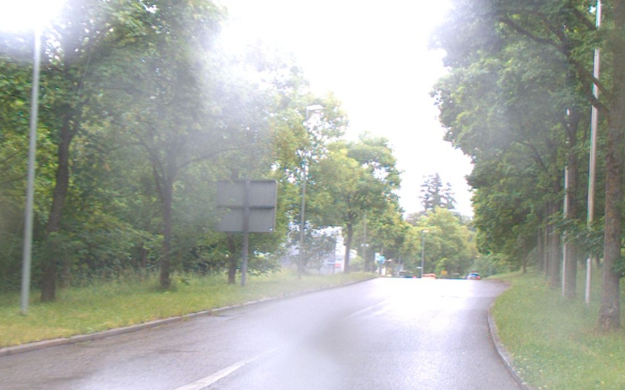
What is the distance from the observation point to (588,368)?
1122 centimetres

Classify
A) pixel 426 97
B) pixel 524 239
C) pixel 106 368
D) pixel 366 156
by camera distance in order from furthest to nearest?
1. pixel 366 156
2. pixel 524 239
3. pixel 426 97
4. pixel 106 368

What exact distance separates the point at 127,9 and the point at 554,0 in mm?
9261

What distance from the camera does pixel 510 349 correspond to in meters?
15.6

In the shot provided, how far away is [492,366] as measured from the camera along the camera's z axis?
13548 mm

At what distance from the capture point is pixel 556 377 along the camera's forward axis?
34.7 feet

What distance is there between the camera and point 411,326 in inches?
854

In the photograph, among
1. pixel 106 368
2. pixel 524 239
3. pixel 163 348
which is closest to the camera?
pixel 106 368

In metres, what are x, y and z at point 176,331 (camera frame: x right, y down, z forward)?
(-2.70, 2.59, 19.57)

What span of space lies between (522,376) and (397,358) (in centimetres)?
269

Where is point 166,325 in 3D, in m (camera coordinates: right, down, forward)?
(-3.17, 2.72, 21.45)

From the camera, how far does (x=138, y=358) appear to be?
14.0 metres

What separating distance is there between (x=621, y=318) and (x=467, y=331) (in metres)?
4.35

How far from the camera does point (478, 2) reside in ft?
55.9

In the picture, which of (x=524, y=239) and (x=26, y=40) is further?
(x=524, y=239)

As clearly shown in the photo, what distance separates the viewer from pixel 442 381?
12.0 m

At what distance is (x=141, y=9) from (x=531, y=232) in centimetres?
5006

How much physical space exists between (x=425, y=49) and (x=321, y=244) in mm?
45953

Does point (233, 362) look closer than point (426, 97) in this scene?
Yes

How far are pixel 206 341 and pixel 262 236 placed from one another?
1104 inches

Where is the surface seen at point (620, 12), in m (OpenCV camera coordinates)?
(5.22, -2.96, 17.68)

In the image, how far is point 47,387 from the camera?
1069 centimetres
